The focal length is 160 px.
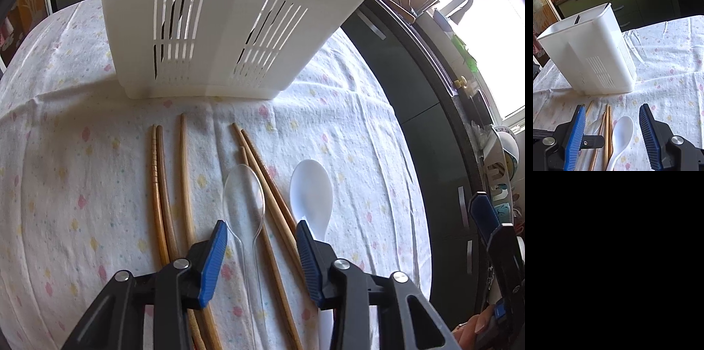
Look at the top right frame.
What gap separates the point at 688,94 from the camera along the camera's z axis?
0.835ft

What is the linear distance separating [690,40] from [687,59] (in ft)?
0.235

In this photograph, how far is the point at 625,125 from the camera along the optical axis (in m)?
0.260

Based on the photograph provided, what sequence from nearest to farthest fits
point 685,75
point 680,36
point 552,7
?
point 685,75 → point 680,36 → point 552,7

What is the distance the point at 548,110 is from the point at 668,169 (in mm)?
356

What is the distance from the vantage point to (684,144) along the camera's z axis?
77 millimetres

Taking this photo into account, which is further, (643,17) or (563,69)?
(643,17)

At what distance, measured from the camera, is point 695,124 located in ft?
0.702

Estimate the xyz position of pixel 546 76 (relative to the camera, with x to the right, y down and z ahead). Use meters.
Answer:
(-0.233, -0.026, 0.500)

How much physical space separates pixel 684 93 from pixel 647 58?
0.136 m

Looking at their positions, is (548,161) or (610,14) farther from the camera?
(610,14)

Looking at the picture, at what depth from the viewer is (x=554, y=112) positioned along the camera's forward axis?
0.355 m

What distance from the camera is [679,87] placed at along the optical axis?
26.9 centimetres

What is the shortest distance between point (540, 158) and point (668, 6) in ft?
6.592

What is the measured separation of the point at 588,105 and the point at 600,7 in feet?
0.621

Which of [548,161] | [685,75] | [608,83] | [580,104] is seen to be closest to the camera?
[548,161]

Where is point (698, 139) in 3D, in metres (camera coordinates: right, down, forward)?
(0.109, 0.075, 0.196)

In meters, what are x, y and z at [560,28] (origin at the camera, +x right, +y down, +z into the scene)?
(-0.116, -0.113, 0.300)

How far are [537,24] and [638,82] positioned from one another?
1382 millimetres

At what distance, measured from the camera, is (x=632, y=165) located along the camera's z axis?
0.684ft

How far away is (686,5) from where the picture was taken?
4.007 ft

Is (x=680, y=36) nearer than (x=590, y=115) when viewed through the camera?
No

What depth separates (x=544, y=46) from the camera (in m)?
0.271
